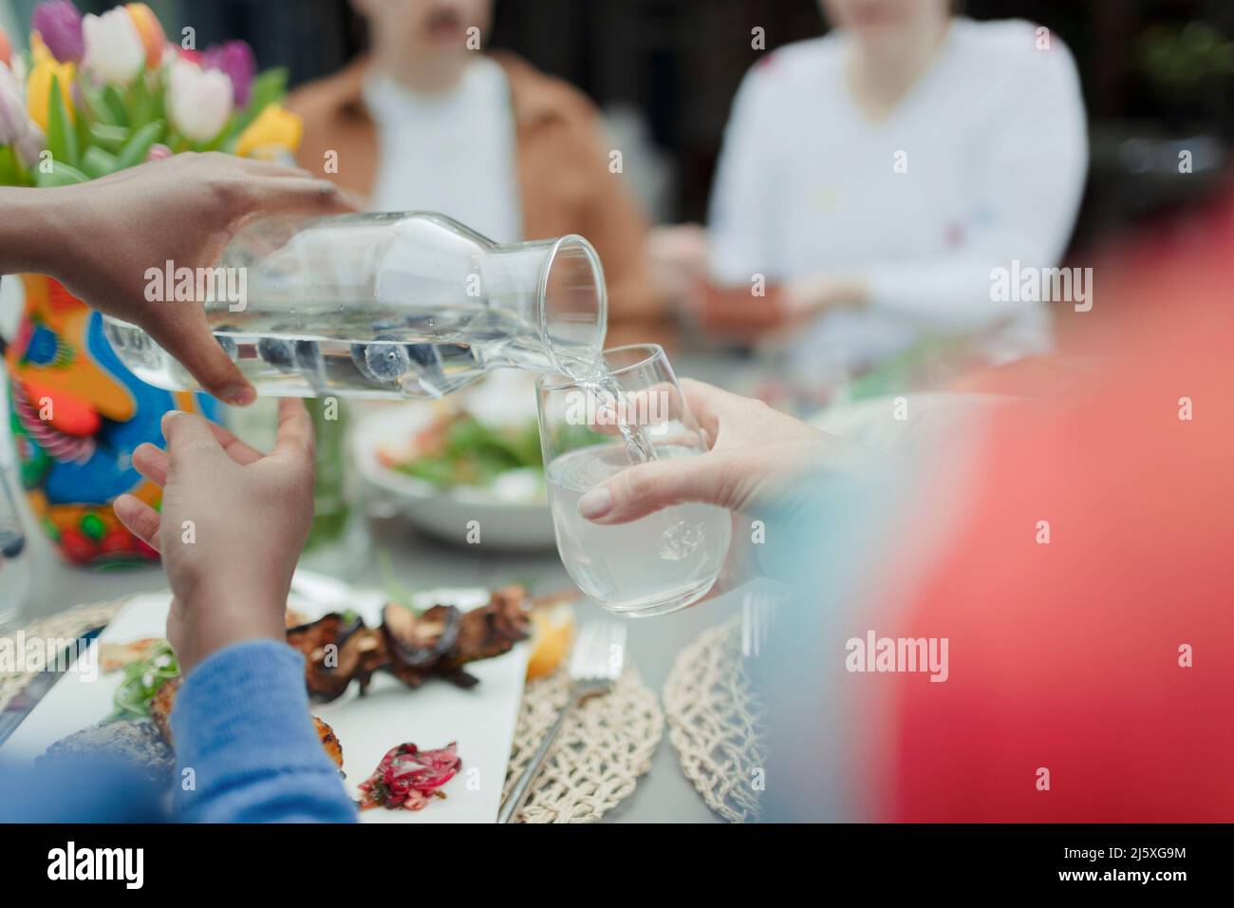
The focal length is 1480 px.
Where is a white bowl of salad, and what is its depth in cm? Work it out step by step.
Pixel: (460, 464)
Opposite edges: (352, 435), (544, 489)
Span in the image = sqrt((544 - 352)^2 + (489 - 435)^2) = 199 px
Actual span: about 13.0 cm
Depth = focal length * actual span / span in the image = 1480 * 13.0 / 199 = 96.7 cm
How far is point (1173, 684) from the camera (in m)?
0.59
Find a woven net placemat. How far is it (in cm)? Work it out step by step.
Pixel: (719, 722)
Opposite edges: (703, 633), (733, 821)
Span in the image = sqrt((733 - 703)^2 + (821 - 633)^2) = 190 px
Actual span: about 9.3 cm
Depth = focal length * actual span / span in the image = 1480 * 9.3 / 190 = 72.4 cm
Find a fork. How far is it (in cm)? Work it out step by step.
Pixel: (584, 683)
Opposite edges: (502, 822), (616, 624)
Span in the image = sqrt((616 - 502)^2 + (822 - 624)^2) = 228 px
Actual span: about 11.7 cm
Depth = focal length * actual span / span in the image = 1480 * 11.7 / 228 = 75.9 cm
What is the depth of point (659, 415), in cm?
66.6
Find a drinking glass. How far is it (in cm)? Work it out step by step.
Pixel: (609, 446)
Opposite edges: (605, 352), (659, 614)
Span in the image = sqrt((659 - 605)^2 + (614 - 352)^2) = 268 px
Actual span: about 11.9 cm
Depth = focal length * actual span / span in the image = 1480 * 11.9 / 268 = 65.7 cm
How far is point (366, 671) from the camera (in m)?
0.72
